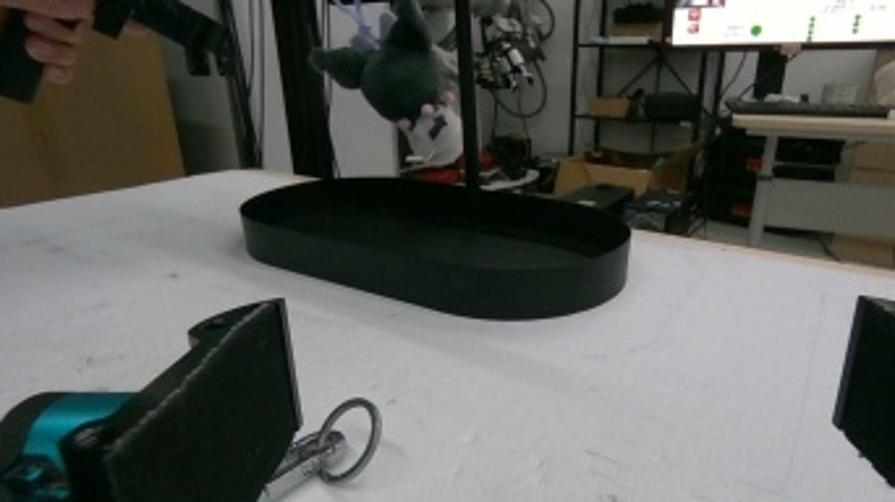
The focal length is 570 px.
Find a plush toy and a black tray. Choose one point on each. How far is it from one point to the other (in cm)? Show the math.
Plush toy: pixel (391, 69), depth ~ 42.4 cm
Black tray: pixel (490, 254), depth ~ 40.9 cm
Offset across the image ~ 15.9 cm
Depth offset = 42.4 - 40.9 = 1.5 cm
Distance = sqrt(offset across the image**2 + depth offset**2) = sqrt(15.9**2 + 1.5**2) = 16.0 cm
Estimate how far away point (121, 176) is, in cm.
188.7
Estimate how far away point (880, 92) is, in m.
1.49
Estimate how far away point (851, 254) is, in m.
2.16
